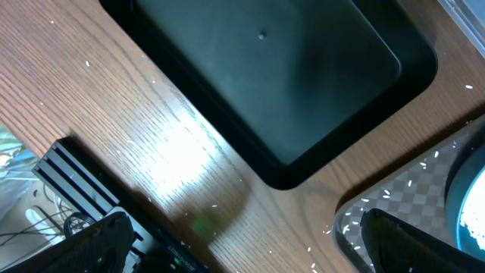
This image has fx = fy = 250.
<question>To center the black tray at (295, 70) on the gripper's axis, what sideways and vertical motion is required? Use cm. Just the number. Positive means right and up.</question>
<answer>[+5, +2]</answer>
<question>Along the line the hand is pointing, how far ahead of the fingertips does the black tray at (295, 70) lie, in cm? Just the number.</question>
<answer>19</answer>
